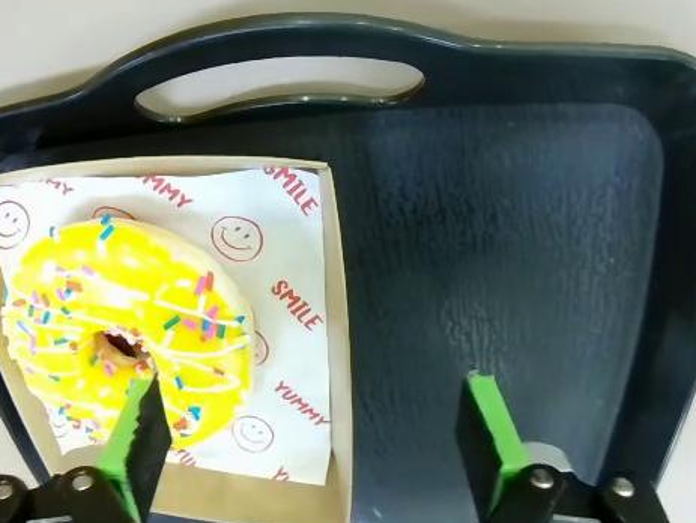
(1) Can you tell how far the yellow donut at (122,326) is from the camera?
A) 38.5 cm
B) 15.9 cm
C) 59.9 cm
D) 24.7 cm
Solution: B
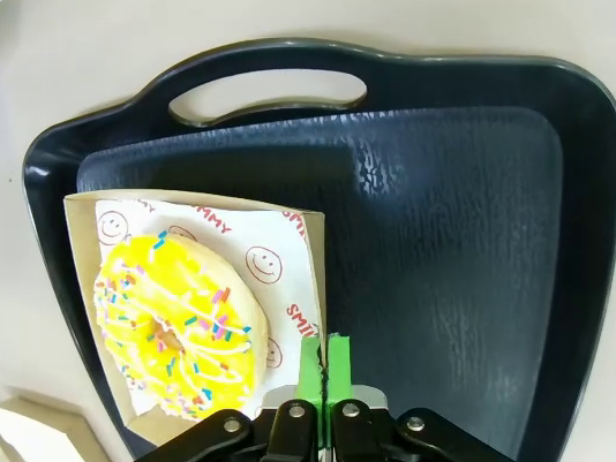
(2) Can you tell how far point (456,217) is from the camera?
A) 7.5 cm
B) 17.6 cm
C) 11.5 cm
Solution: B
